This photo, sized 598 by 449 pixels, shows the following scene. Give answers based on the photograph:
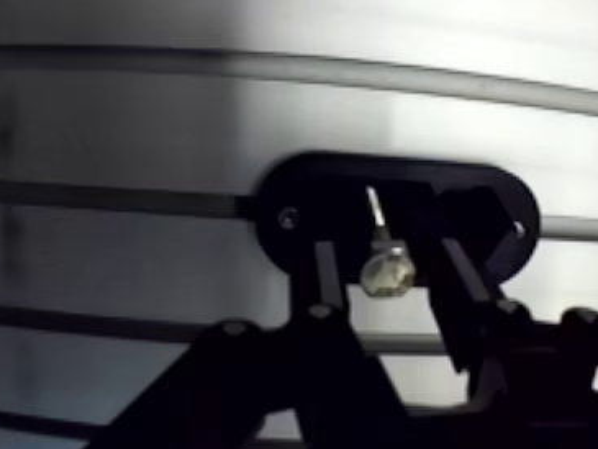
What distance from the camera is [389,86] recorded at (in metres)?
0.22

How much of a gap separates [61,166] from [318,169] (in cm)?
9.1

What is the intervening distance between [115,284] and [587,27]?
201mm

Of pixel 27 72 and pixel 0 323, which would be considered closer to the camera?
pixel 27 72

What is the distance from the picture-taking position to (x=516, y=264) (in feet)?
0.73

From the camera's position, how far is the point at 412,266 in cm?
17.9

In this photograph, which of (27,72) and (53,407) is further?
(53,407)

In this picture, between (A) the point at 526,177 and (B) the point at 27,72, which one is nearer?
(B) the point at 27,72

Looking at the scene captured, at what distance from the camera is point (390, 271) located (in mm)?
176

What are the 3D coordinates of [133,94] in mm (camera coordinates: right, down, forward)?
(-57, -45, 207)

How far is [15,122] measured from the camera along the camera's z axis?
206mm

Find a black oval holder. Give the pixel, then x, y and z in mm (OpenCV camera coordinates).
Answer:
[492, 215], at (68, -3, 215)

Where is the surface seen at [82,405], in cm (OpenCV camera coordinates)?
(-8.7, 7.4, 23.7)

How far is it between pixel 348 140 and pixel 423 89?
0.03 m

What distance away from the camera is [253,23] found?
204 millimetres

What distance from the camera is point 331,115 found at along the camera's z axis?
0.21 metres

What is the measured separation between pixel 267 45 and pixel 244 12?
1.4cm

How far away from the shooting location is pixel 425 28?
0.21 metres

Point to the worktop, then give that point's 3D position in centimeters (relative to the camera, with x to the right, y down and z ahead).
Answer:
[76, 138], at (-7.8, -3.0, 21.0)
